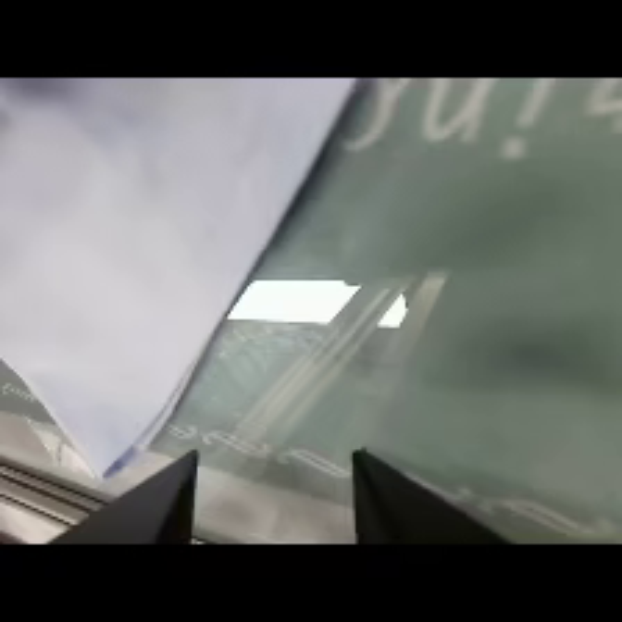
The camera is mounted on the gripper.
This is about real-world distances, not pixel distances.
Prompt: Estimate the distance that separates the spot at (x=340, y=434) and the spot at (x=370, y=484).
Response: Approx. 44 millimetres.

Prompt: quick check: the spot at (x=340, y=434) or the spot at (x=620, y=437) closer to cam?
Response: The spot at (x=620, y=437).

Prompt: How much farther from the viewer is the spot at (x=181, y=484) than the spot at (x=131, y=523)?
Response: Approx. 28 millimetres.

